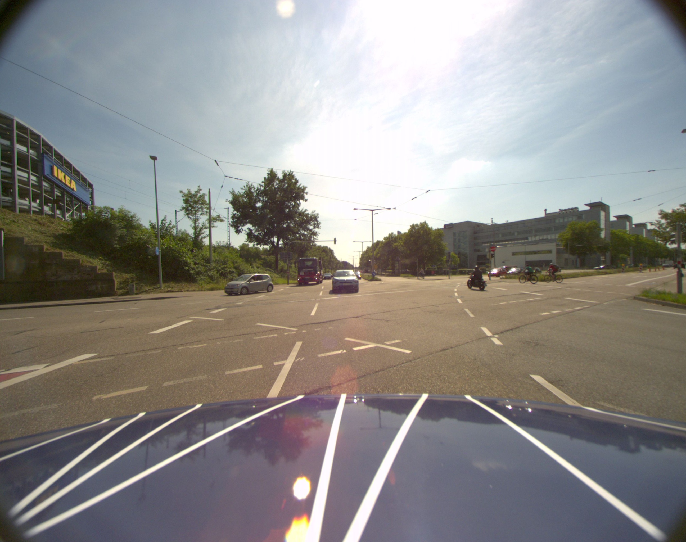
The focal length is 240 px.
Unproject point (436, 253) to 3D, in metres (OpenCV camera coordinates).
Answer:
(26.26, -5.61, 68.89)

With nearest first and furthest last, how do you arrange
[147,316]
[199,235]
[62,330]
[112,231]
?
[62,330] < [147,316] < [112,231] < [199,235]

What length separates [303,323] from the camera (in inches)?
300

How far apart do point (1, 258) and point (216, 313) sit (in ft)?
49.2

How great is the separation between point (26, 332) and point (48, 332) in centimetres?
65

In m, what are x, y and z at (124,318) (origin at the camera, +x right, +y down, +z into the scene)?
(-8.33, 1.69, 9.14)

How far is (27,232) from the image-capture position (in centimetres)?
1542

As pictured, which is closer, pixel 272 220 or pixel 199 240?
pixel 199 240

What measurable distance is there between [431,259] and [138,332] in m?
68.8

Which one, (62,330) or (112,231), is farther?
(112,231)

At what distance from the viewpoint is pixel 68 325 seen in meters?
8.05

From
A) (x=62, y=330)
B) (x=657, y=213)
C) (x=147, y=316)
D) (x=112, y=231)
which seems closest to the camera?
(x=62, y=330)

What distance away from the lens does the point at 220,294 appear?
18440 mm

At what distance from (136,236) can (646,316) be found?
28975mm

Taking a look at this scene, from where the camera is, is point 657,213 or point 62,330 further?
point 657,213

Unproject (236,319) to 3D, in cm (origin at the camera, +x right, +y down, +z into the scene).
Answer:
(-379, 160, 845)

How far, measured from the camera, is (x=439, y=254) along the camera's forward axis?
67071 millimetres

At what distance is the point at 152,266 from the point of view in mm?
19935

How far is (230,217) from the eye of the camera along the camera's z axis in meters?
48.1

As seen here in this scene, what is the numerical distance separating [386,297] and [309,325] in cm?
669

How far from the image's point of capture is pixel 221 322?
26.3 ft

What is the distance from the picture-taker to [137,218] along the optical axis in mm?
20627

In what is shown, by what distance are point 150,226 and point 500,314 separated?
2881 cm
